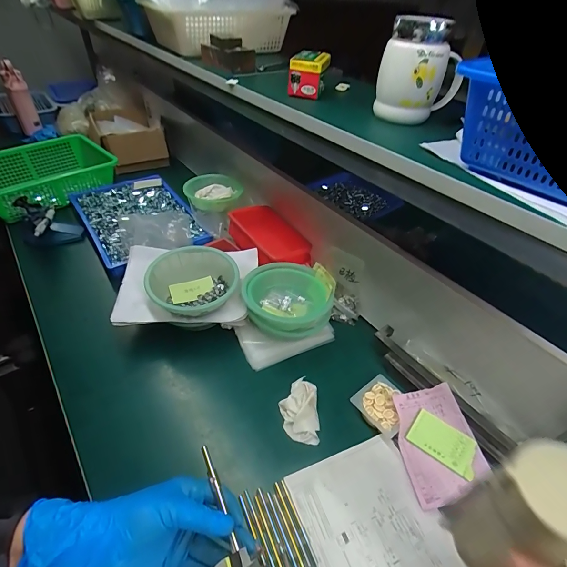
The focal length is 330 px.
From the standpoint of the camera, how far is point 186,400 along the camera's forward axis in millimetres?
634

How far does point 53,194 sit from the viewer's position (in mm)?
1036

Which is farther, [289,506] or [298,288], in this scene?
[298,288]

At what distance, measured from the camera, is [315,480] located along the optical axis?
54.2 cm

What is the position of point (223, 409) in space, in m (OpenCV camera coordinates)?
(-0.111, 0.234, 0.622)

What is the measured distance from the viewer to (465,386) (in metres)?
0.61

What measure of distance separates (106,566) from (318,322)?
494 mm

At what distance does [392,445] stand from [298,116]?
0.56 metres

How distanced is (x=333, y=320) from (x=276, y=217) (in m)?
0.34

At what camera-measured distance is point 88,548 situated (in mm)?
261

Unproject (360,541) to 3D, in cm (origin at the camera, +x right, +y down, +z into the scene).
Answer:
(11.3, 37.7, 49.0)

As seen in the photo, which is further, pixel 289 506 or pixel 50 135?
pixel 50 135

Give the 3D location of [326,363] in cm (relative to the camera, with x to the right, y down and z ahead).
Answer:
(9.1, 16.9, 70.3)

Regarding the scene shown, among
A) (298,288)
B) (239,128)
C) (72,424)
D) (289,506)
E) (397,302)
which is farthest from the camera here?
(239,128)

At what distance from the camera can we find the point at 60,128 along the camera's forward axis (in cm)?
144.1

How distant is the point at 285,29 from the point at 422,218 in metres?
0.60

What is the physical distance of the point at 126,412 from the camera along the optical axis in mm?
626

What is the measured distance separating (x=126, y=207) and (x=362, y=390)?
0.87m

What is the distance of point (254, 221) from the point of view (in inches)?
36.20

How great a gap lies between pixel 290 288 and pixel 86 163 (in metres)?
0.92

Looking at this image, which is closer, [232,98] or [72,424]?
[72,424]

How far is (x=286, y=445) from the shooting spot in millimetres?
581

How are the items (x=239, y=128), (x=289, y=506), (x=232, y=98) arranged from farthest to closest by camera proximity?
(x=239, y=128) → (x=232, y=98) → (x=289, y=506)
